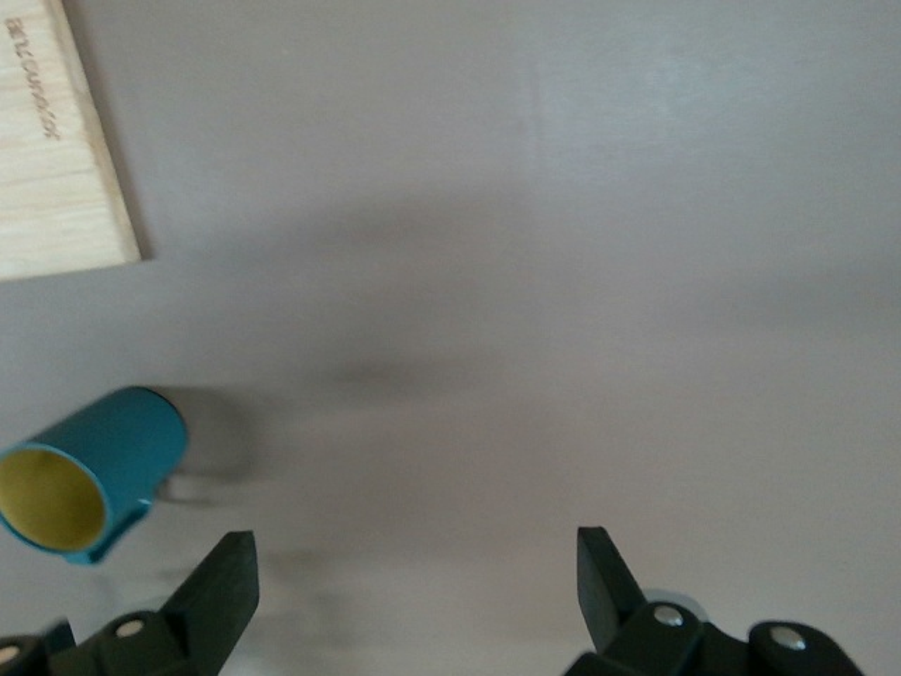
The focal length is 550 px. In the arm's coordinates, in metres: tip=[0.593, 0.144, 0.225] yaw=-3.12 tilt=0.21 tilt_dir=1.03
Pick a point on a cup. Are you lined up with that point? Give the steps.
Cup: at (110, 458)
Where the gripper would land: (471, 331)
Error right in the picture ≈ -0.225 m
Error up in the picture ≈ -0.065 m
Picture right, in the arm's axes = (cos(yaw), sin(yaw)) = (cos(-3.12), sin(-3.12)) = (-1.000, -0.022)
Picture up, in the arm's axes = (-sin(yaw), cos(yaw)) = (0.022, -1.000)
Move = error right × picture right + error up × picture up = -0.225 × (-1.000, -0.022) + (-0.065) × (0.022, -1.000) = (0.224, 0.070) m
New position = tip + move = (0.593, 0.144) + (0.224, 0.070) = (0.817, 0.214) m
Distance to move = √(0.224² + 0.070²) = 0.235 m
Lined up (within 0.02 m)? 0.235 ≥ 0.02, so no
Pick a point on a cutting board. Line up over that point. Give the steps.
Cutting board: at (64, 217)
Where the gripper would land: (471, 331)
Error right in the picture ≈ -0.280 m
Error up in the picture ≈ 0.080 m
Picture right, in the arm's axes = (cos(yaw), sin(yaw)) = (cos(-3.12), sin(-3.12)) = (-1.000, -0.022)
Picture up, in the arm's axes = (-sin(yaw), cos(yaw)) = (0.022, -1.000)
Move = error right × picture right + error up × picture up = -0.280 × (-1.000, -0.022) + 0.080 × (0.022, -1.000) = (0.282, -0.074) m
New position = tip + move = (0.593, 0.144) + (0.282, -0.074) = (0.875, 0.070) m
Distance to move = √(0.282² + (-0.074)²) = 0.292 m
Lined up already (within 0.02 m)? 0.292 ≥ 0.02, so no
